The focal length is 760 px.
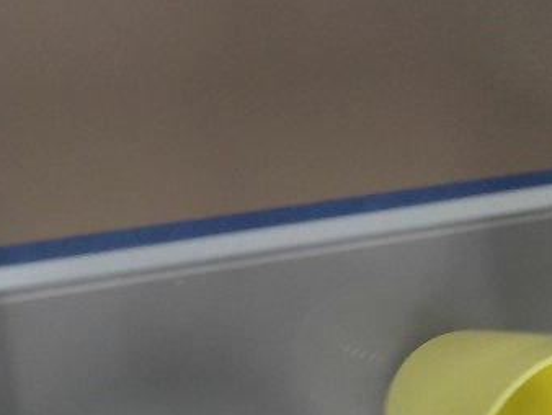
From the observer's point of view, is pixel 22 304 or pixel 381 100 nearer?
pixel 22 304

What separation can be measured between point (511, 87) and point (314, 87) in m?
0.092

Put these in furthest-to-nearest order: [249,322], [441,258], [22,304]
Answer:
1. [441,258]
2. [249,322]
3. [22,304]

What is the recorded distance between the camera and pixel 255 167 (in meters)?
0.326

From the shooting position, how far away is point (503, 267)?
35.2cm

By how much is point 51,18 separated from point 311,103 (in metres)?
0.115

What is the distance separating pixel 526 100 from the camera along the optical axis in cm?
35.7

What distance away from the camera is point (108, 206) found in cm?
31.0

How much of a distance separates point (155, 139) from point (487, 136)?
0.487 feet

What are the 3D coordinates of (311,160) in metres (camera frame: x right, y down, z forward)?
(0.015, -0.020, 0.332)

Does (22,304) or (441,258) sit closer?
(22,304)

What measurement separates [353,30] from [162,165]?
0.102m

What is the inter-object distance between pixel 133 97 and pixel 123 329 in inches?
3.81

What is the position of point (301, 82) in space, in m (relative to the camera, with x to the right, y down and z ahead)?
(0.011, -0.054, 0.331)

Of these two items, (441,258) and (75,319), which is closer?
(75,319)

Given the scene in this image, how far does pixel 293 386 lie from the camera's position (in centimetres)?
32.6

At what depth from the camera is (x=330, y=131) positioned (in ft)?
1.097

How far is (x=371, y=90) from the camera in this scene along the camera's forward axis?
0.339 metres

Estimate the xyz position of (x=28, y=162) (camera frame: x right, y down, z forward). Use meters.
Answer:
(-0.101, -0.019, 0.303)

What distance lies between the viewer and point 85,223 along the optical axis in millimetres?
308

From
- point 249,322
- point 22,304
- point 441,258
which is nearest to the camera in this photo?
point 22,304

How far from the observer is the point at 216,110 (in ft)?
1.057

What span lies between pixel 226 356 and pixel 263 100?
110mm
